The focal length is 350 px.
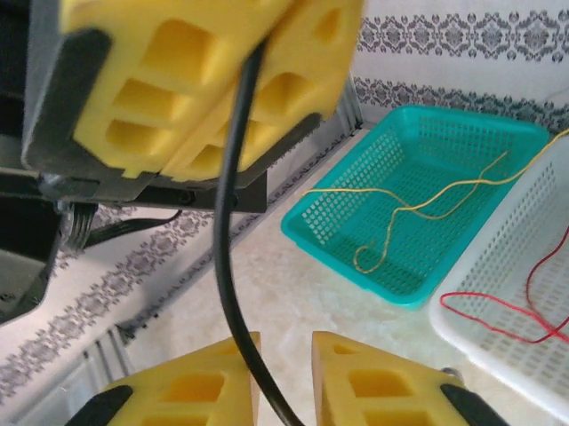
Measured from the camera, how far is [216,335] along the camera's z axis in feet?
1.99

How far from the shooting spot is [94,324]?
2.283ft

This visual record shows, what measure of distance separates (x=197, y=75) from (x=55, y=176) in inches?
1.63

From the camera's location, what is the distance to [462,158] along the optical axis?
0.62 metres

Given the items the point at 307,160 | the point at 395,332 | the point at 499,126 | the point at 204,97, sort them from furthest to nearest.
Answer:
the point at 307,160 → the point at 499,126 → the point at 395,332 → the point at 204,97

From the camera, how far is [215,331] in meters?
0.61

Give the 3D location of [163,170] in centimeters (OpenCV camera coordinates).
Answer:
(-2.8, -1.0, 8.0)

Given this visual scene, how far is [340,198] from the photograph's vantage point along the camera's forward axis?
62.8 cm

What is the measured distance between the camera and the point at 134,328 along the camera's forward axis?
72.5cm

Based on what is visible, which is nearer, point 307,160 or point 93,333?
point 93,333

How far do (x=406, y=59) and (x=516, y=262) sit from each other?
0.42m

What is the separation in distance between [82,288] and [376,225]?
55.9 centimetres

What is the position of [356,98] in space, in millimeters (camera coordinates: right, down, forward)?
(173, -288, 845)

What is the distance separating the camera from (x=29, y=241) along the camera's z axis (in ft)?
0.55

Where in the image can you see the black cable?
(227, 222)

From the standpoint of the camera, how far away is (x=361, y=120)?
88.6cm

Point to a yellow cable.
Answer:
(418, 209)

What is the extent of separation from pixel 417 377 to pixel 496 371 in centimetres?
33.6

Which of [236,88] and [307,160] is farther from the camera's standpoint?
[307,160]
